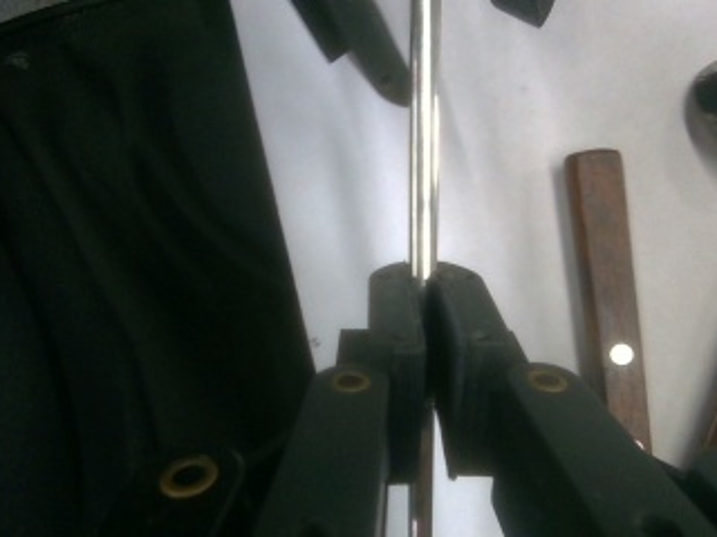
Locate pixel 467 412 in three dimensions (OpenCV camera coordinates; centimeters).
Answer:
(1.6, 2.1, 6.9)

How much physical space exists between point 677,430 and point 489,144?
104 millimetres

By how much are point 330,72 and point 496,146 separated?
61mm

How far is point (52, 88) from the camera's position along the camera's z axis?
0.783 ft

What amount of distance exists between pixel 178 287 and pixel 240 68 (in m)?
0.092

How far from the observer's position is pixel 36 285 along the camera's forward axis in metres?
0.203

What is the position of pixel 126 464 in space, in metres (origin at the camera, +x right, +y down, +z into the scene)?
(-0.090, 0.077, 0.193)

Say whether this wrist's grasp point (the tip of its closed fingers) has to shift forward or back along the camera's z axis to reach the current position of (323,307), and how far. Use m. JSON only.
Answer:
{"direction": "forward", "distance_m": 0.043}

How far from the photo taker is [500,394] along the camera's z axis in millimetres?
66

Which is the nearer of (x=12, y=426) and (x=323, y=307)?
(x=323, y=307)

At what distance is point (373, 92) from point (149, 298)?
123 millimetres

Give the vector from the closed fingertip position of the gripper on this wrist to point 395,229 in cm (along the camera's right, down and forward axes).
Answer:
(-0.1, -1.9, 4.4)

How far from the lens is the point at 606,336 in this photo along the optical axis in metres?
0.136

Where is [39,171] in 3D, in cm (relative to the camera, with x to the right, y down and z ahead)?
(-14.0, -4.3, 21.9)

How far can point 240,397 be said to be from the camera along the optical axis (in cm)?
19.2

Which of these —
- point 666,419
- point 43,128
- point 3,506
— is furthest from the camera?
point 43,128

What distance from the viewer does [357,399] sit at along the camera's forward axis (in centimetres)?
6.2

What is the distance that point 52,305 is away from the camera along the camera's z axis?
0.202 m

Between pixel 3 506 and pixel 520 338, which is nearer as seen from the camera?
pixel 520 338

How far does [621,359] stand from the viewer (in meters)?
0.134

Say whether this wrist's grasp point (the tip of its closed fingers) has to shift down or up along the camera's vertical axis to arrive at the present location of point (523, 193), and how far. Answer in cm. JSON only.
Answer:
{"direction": "up", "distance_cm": 3.1}

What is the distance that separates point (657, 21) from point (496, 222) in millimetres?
86

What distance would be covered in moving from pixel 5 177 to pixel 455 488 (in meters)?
0.221

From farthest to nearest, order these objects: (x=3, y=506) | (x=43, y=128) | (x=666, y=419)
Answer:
1. (x=43, y=128)
2. (x=3, y=506)
3. (x=666, y=419)

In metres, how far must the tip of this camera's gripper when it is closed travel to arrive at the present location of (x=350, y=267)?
0.047

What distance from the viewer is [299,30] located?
0.167 metres

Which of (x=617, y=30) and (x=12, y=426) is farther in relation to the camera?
(x=12, y=426)
